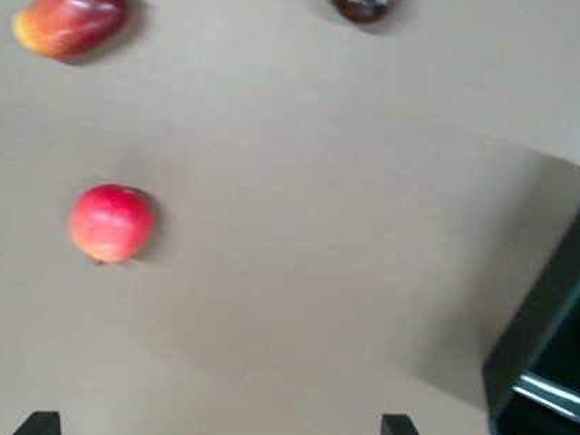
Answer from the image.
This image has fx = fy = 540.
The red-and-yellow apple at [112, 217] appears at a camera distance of 53 centimeters.
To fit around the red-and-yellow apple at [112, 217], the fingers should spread 8 centimeters.
